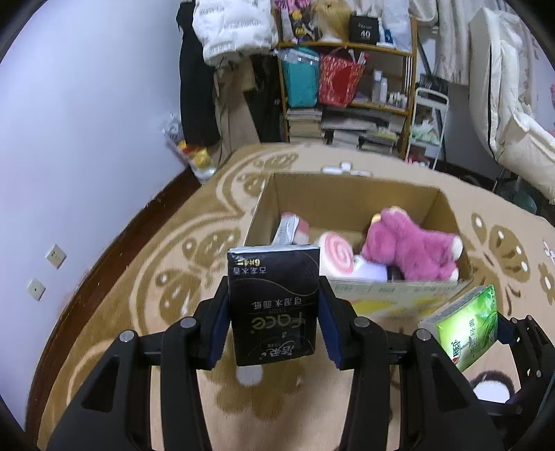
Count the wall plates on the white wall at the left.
There are two wall plates on the left wall.
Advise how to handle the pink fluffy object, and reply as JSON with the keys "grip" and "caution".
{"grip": "close gently around the thick middle of the body", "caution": "lift straight up so it does not drag its neighbours along"}
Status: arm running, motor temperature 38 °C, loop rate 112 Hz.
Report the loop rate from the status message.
112 Hz
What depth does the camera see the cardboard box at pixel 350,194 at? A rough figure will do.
about 11 inches
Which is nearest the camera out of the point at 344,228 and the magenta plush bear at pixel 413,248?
the magenta plush bear at pixel 413,248
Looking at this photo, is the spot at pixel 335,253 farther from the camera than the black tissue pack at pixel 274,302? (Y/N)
Y
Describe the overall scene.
A black gripper holds a dark packet in front of an open box containing several items, including something pink and fluffy. A second robotic device is at the right, next to a green and white package. The floor has a beige pattern, and a cluttered shelf and hanging fabrics fill the background.
